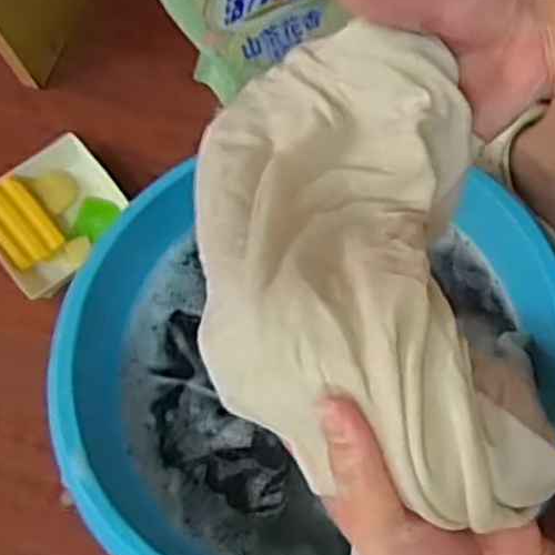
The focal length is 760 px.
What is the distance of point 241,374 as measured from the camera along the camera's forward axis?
28.4cm

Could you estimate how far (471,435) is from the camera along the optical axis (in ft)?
0.841

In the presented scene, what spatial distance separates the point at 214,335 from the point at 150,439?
0.317m

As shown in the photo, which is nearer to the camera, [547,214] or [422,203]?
[422,203]

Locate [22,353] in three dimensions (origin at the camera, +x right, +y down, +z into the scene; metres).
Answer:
(-0.232, 0.070, 0.723)

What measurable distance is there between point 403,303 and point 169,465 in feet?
1.200

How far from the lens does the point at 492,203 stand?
1.831 feet

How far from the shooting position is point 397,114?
354mm

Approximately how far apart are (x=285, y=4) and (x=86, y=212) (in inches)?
10.77

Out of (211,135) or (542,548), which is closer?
(542,548)

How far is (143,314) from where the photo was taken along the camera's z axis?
637mm

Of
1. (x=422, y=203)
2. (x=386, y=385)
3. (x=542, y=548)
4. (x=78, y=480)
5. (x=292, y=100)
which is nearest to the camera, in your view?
(x=386, y=385)

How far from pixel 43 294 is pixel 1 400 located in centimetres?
10.1

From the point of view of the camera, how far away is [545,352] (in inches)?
21.70

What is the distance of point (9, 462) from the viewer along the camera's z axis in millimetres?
691

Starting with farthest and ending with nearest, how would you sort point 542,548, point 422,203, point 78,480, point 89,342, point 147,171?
point 147,171, point 89,342, point 78,480, point 422,203, point 542,548

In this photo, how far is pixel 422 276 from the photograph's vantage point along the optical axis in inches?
10.98

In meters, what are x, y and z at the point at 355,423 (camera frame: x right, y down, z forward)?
(0.027, 0.050, 0.257)

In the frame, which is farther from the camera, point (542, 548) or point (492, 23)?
point (492, 23)

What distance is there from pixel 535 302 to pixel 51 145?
0.480 metres

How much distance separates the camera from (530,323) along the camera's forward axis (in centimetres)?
56.6

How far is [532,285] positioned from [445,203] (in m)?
0.207

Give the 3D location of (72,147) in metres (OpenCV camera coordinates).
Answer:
(-0.197, -0.126, 0.757)
